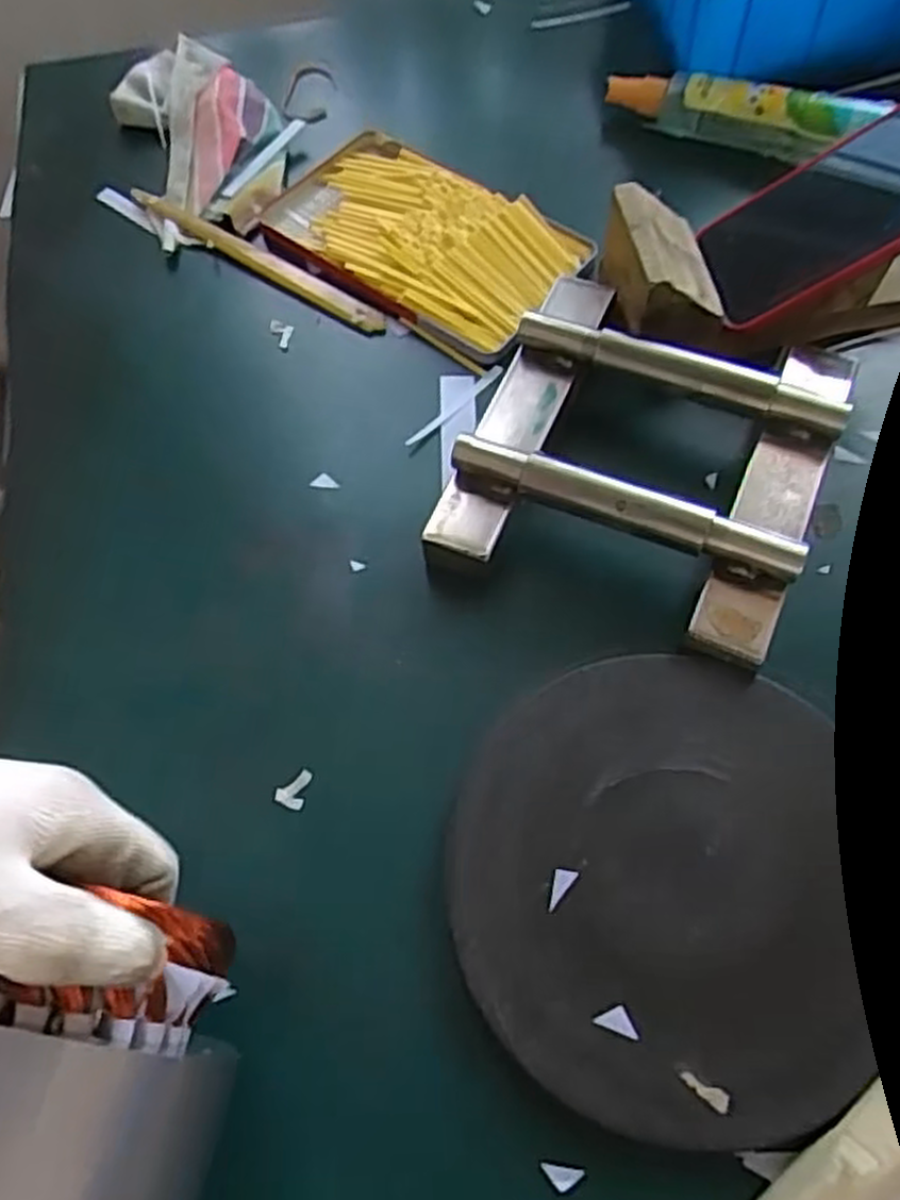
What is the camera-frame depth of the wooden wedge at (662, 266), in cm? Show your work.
Edges: (616, 185), (722, 320)
Real span across the line of sight ≈ 9.9 cm
Span in pixels = √((722 − 616)² + (320 − 185)²) = 172 px
Focal length ≈ 840 px
Distance = focal length × real span / span in pixels = 840 × 9.9 / 172 = 48.3 cm
